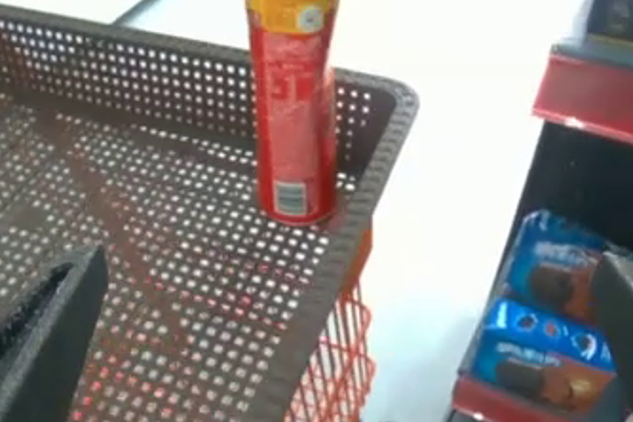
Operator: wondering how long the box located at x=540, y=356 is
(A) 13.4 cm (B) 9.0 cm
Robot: A
